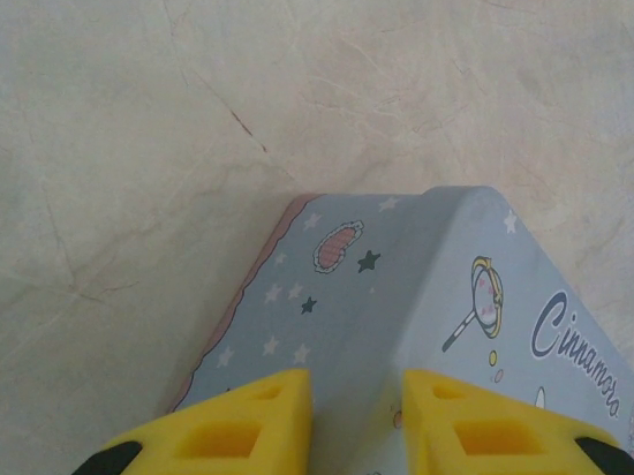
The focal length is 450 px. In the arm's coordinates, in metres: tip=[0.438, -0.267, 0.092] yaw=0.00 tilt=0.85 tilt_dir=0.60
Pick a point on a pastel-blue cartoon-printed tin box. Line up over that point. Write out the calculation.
Pastel-blue cartoon-printed tin box: at (365, 288)
Where the gripper would land: (356, 393)
Error right in the image ~ 0.013 m
Error up in the image ~ 0.019 m
Image right, in the arm's axes = (cos(yaw), sin(yaw)) = (cos(0.00), sin(0.00)) = (1.000, 0.000)
Image up, in the arm's axes = (-sin(yaw), cos(yaw)) = (0.000, 1.000)
Move = error right * image right + error up * image up = 0.013 * (1.000, 0.000) + 0.019 * (0.000, 1.000) = (0.013, 0.019) m
Target = tip + move = (0.438, -0.267) + (0.013, 0.019) = (0.451, -0.248) m
Distance to move = sqrt(0.013**2 + 0.019**2) = 0.023 m
Already lined up (within 0.02 m)? 0.023 >= 0.02, so no
